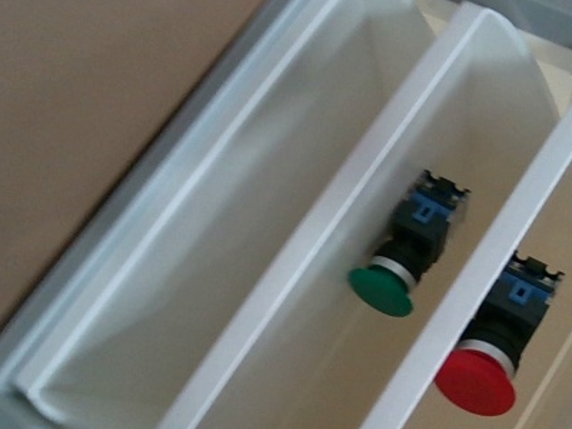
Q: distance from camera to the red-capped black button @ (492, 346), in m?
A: Approx. 0.233 m.
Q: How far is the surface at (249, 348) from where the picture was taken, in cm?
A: Approx. 21.6 cm.
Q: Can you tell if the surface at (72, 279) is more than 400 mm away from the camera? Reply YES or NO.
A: NO.
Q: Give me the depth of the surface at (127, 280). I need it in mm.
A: Approx. 249 mm.
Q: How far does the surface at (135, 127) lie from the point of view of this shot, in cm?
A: Approx. 24.9 cm.
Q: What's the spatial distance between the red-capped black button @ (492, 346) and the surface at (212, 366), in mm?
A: Approx. 121 mm.
